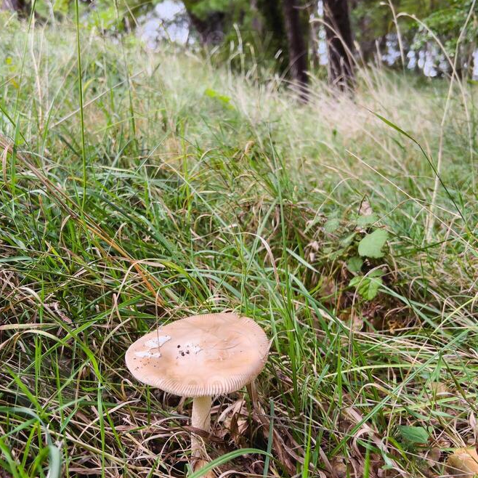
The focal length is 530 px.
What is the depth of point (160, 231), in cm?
48.8
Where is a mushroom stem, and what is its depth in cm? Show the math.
Location: (200, 423)
Opposite edges: (196, 458), (203, 396)
Size in the image = sqrt((203 - 196)**2 + (458 - 396)**2) = 62 px
Actual size ~ 3.9 cm
Depth = focal length * actual size / size in the image = 530 * 3.9 / 62 = 33.3 cm
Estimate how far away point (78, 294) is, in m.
0.408
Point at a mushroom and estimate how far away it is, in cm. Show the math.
Location: (200, 362)
Opposite edges: (136, 378), (268, 343)
Size in the image = sqrt((268 - 136)**2 + (378 - 343)**2) = 137 px
Actual size ~ 8.3 cm
Depth = focal length * actual size / size in the image = 530 * 8.3 / 137 = 32.1 cm
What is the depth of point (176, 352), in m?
0.327
